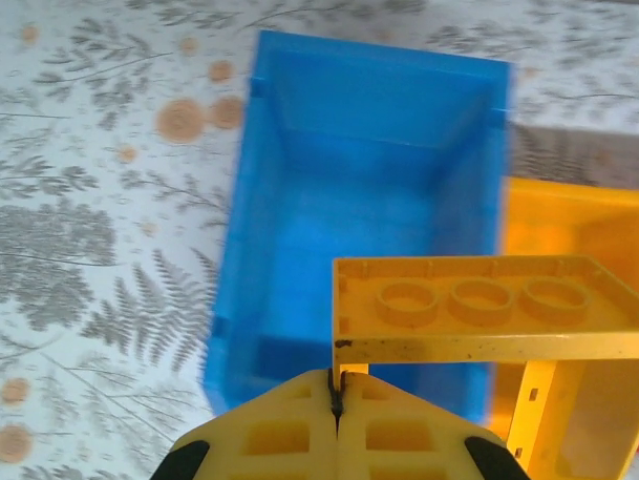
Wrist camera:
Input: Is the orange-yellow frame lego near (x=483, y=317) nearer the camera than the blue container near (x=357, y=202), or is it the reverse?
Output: the orange-yellow frame lego
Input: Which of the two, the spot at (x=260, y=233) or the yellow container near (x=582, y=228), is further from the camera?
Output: the yellow container near (x=582, y=228)
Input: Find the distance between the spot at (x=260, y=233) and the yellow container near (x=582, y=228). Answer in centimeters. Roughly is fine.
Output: 26 cm
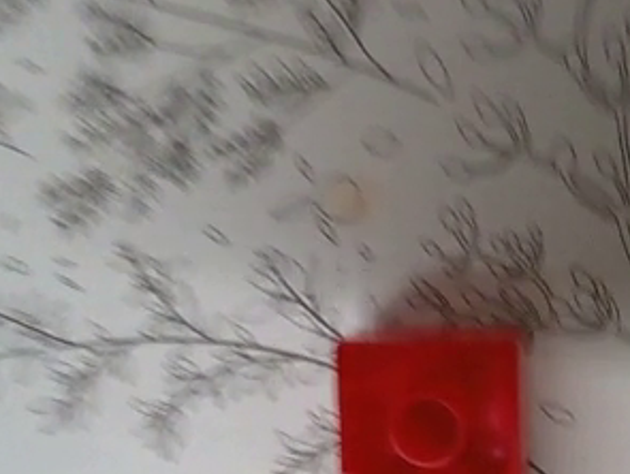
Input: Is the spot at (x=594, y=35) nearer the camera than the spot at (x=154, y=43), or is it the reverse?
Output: the spot at (x=594, y=35)
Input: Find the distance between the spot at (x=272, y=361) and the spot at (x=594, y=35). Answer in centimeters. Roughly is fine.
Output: 9 cm
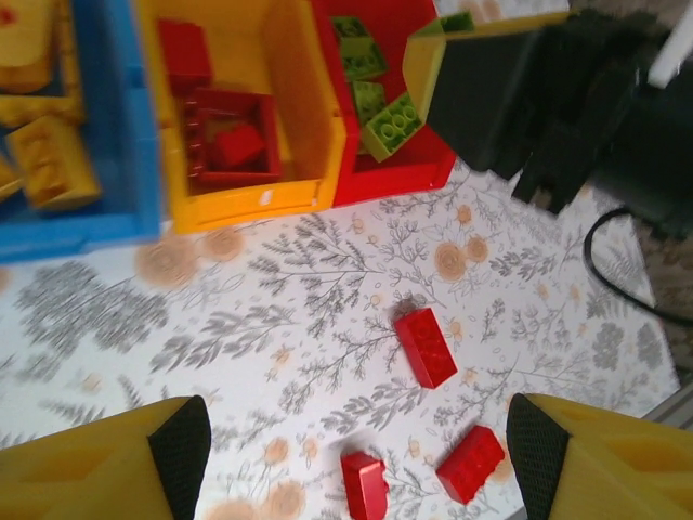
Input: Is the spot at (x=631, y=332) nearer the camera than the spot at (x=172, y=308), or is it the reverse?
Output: the spot at (x=172, y=308)
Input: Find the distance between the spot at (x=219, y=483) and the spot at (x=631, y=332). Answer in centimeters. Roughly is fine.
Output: 53 cm
